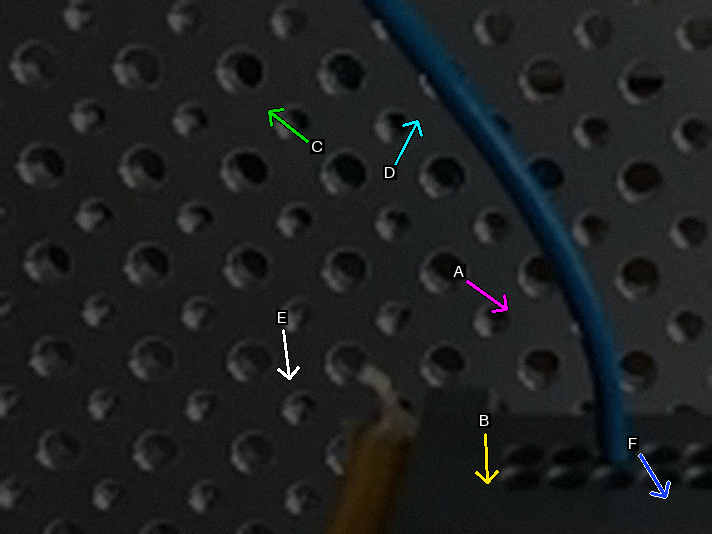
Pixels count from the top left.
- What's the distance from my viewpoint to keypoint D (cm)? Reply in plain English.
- Seen from the camera, keypoint D lies at a depth of 30.1 cm.
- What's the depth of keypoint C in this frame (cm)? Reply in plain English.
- The camera sees keypoint C at a depth of 30.5 cm.
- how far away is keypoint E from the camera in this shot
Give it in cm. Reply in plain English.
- From the viewpoint of this photo, keypoint E is 31.7 cm away.
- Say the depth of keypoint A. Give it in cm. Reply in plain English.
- The distance from the camera to keypoint A is 30.6 cm.
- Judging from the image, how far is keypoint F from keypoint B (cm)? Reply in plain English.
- As the crow flies, keypoint F to keypoint B is 1.4 cm.
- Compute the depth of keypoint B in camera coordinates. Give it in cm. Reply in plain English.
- The z-distance from the camera to keypoint B is 11.5 cm.
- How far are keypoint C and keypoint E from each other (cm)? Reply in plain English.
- distance from keypoint C to keypoint E is roughly 5.6 cm
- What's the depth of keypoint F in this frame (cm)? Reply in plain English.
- By my estimate, keypoint F is 11.1 cm from the camera.
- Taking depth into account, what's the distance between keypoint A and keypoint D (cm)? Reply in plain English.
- Keypoint A and keypoint D sit about 4.2 cm from each other.
